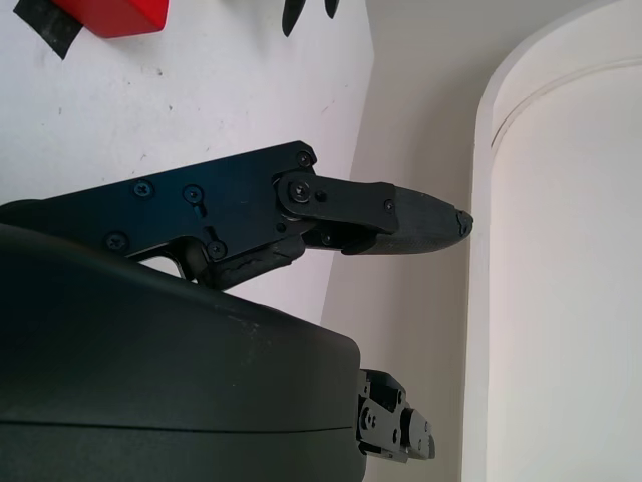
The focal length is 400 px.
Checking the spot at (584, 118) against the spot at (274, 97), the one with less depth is the spot at (274, 97).
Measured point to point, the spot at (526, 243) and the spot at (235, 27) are 56.8 centimetres apart.
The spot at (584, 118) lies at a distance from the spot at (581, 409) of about 51.5 centimetres.
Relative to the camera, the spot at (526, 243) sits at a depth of 67.8 centimetres.
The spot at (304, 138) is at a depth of 54.5 centimetres.
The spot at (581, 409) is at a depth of 57.6 centimetres.
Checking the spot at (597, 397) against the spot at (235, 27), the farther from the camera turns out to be the spot at (597, 397).
